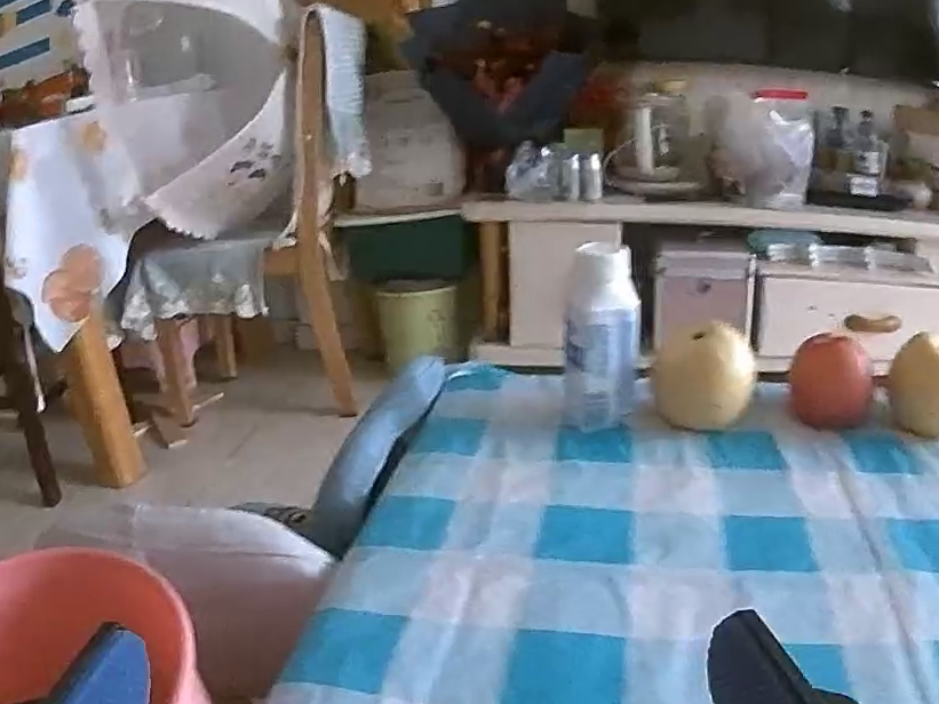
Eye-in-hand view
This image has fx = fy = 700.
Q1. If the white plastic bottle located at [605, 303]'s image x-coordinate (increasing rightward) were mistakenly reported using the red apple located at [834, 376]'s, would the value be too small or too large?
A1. too large

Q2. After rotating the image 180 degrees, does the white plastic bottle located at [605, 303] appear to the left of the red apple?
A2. no

